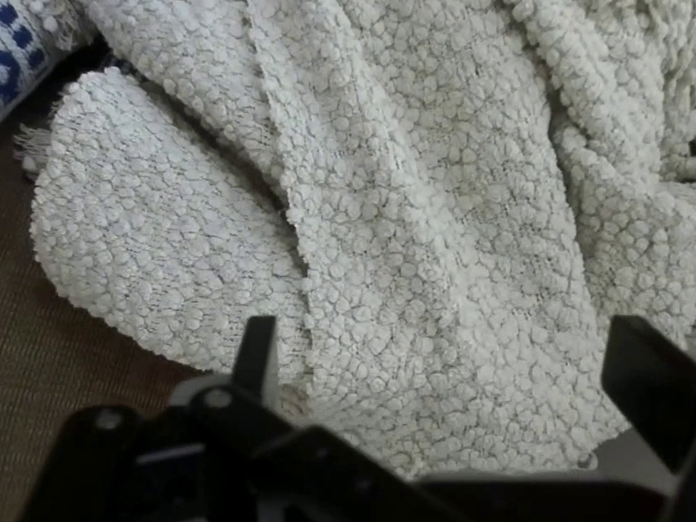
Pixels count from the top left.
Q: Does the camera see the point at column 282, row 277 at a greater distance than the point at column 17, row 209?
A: Nope
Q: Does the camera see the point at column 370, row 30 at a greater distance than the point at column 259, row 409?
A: Yep
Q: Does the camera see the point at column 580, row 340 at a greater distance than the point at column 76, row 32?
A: Nope
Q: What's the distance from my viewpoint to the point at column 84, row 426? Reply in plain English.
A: Depth: 10.3 cm.
